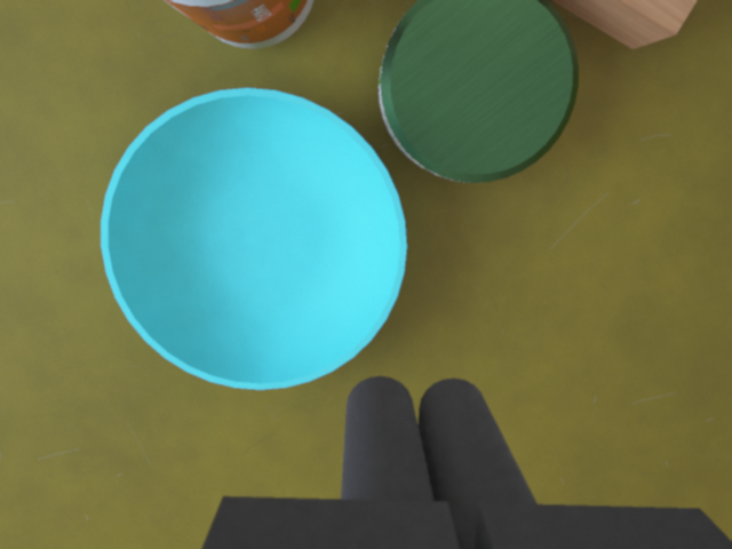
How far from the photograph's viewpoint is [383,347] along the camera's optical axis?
0.312 metres

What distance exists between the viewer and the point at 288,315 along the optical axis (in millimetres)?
301

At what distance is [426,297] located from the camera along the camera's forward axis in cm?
30.6

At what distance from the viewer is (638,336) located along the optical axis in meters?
0.311

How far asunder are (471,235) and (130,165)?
16.4cm

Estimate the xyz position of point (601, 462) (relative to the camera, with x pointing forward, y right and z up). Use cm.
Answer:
(32.7, 13.0, -10.4)

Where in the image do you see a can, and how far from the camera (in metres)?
(478,86), 0.250 metres

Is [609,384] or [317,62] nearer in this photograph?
[317,62]

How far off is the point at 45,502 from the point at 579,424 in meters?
0.299

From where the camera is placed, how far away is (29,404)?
31.8 centimetres

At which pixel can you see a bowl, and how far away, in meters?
[253, 238], 0.295 meters

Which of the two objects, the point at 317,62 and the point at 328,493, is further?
the point at 328,493

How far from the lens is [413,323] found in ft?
1.015

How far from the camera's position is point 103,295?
0.305 meters

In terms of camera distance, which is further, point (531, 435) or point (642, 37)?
point (531, 435)

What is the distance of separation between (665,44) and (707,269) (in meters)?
0.114

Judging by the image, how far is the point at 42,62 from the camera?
11.03 inches

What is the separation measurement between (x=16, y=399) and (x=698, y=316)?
36.4 cm

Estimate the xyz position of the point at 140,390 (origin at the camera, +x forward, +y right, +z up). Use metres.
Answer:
(0.317, -0.121, -0.062)
